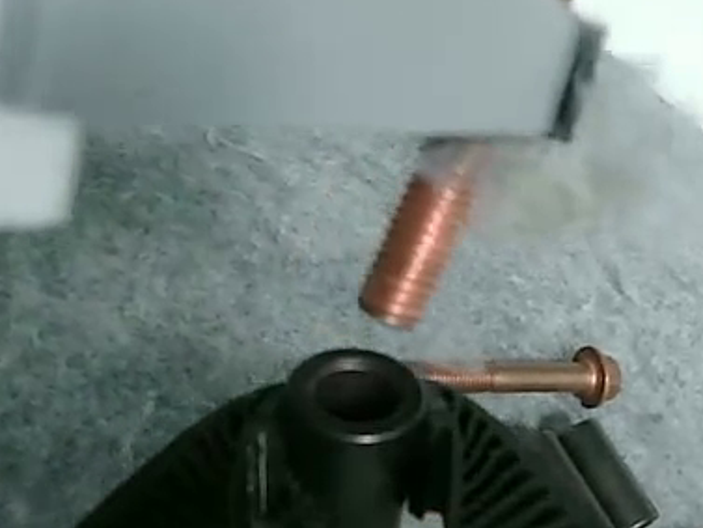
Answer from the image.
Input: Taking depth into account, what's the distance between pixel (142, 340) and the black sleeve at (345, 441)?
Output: 13.8 centimetres
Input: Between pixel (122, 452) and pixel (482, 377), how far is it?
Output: 10.8 centimetres
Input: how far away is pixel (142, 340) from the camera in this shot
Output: 23.1 centimetres
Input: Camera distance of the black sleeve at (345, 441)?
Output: 10.4 centimetres
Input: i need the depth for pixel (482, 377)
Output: 25.8 centimetres
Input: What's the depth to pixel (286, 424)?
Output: 10.9 centimetres
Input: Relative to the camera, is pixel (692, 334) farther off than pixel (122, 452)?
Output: yes
